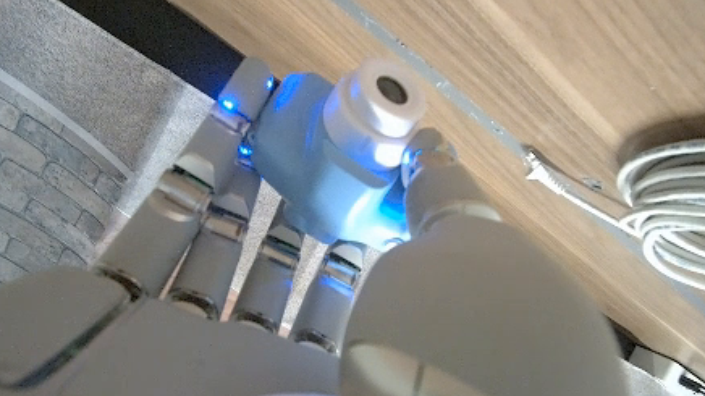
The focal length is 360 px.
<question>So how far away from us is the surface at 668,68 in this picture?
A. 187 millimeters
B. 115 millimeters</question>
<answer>A</answer>
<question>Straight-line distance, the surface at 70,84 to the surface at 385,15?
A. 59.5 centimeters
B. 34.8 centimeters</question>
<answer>B</answer>
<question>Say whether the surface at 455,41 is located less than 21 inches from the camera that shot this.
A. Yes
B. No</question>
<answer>A</answer>
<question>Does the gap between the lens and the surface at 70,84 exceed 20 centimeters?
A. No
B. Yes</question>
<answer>B</answer>
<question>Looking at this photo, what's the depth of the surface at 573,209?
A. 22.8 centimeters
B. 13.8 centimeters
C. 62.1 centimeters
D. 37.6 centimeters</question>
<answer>D</answer>
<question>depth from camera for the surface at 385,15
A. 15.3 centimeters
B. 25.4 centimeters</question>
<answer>B</answer>
